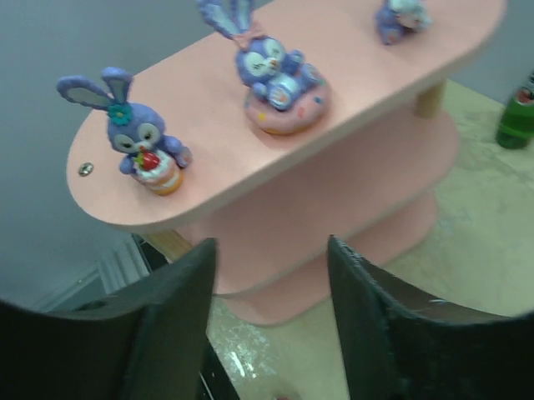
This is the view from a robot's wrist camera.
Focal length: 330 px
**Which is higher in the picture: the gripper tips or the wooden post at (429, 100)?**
the wooden post at (429, 100)

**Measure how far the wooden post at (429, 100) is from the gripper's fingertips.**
34.4 cm

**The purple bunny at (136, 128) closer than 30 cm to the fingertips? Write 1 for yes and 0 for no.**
1

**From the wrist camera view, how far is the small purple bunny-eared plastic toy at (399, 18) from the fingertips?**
20.1 cm

